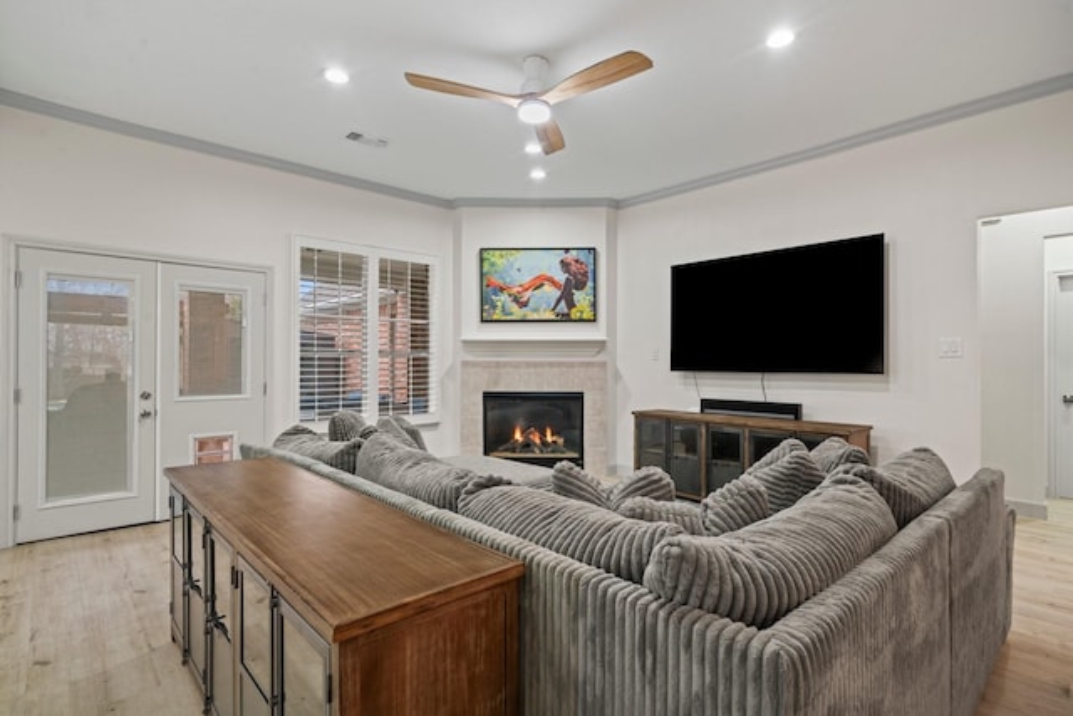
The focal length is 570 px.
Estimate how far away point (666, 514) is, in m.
1.52
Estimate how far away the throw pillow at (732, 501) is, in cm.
152.8
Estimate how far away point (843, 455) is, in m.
2.14
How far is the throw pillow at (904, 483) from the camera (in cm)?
188.5
